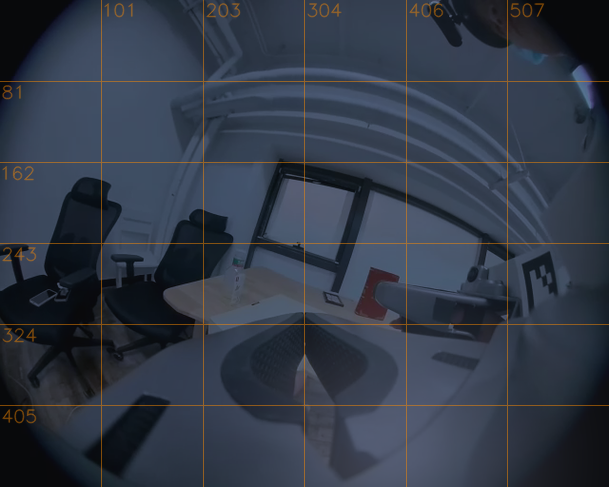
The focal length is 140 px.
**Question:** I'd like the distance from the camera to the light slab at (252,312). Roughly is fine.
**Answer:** 39 cm, roughly.

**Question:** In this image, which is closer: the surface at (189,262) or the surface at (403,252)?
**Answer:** Looks like the surface at (189,262).

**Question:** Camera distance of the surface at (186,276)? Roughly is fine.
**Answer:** Close to 88 cm.

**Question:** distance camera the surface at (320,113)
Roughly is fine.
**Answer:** Around 86 cm.

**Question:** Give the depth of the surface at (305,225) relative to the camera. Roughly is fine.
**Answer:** The depth is 143 cm.

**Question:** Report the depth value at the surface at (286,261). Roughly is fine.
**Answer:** Maybe 142 cm.

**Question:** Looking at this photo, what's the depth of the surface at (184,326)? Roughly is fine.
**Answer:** It's about 56 cm away.

